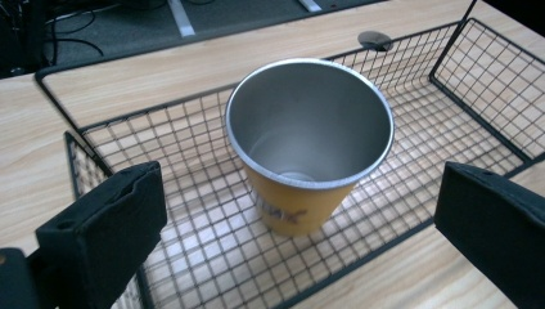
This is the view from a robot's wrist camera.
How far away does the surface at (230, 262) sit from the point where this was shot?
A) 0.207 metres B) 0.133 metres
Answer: A
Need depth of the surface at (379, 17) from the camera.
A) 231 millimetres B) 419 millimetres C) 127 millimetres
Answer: B
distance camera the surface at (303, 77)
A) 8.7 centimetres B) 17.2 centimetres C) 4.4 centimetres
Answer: B
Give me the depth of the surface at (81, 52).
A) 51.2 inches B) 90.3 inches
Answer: A
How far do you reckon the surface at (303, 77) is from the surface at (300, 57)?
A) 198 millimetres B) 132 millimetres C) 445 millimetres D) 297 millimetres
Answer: A
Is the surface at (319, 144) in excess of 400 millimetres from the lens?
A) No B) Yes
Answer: A
